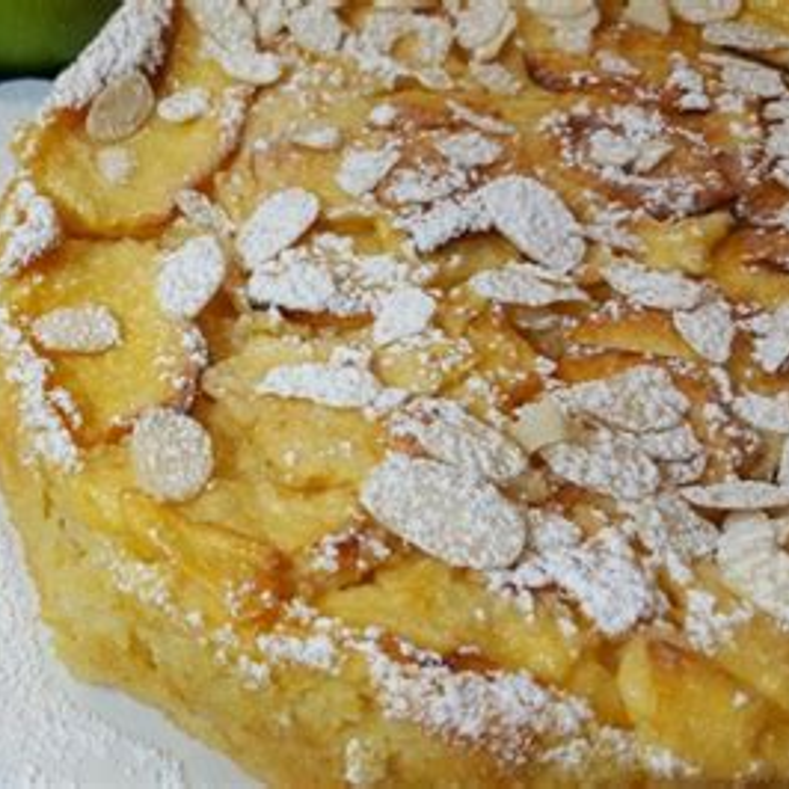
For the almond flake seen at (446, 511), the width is 0.010 meters.
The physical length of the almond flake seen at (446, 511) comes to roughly 0.020 meters.
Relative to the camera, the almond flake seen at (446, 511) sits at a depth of 0.340 meters.
